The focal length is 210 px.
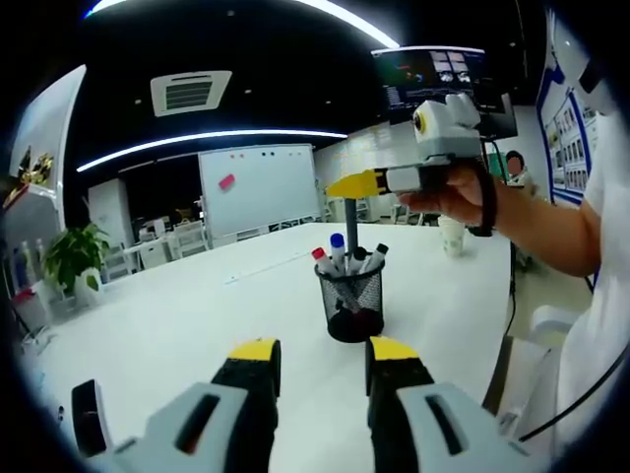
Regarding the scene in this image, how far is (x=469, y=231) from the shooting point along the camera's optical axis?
0.606 m

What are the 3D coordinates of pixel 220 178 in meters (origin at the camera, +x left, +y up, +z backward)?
(0.677, 0.404, -1.210)

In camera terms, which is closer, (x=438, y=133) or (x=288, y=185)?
(x=438, y=133)

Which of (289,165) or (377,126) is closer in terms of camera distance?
(289,165)

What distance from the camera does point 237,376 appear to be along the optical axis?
0.062 meters

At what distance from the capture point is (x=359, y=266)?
0.718 ft

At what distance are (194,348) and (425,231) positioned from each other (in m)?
0.795

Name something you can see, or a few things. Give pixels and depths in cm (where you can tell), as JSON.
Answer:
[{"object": "red cap", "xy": [319, 255], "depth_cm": 22.3}, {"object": "pen holder", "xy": [354, 305], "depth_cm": 23.0}, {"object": "white table", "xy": [177, 325], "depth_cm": 31.2}, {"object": "blue cap", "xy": [338, 240], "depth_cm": 20.4}, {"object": "dark grey pen", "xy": [351, 222]}]

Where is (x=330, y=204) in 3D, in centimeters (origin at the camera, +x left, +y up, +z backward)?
(-15.0, 75.4, -435.5)

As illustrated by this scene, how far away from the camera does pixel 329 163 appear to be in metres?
6.064

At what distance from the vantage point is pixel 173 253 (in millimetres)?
2730

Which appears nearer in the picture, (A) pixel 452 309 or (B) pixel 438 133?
(B) pixel 438 133

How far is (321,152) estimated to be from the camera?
20.288ft

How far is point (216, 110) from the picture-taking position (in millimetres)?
2631

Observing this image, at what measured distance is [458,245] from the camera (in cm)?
42.5

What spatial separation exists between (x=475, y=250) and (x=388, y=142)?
5207mm

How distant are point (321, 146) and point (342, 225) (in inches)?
224.46

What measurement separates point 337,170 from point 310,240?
18.050 ft
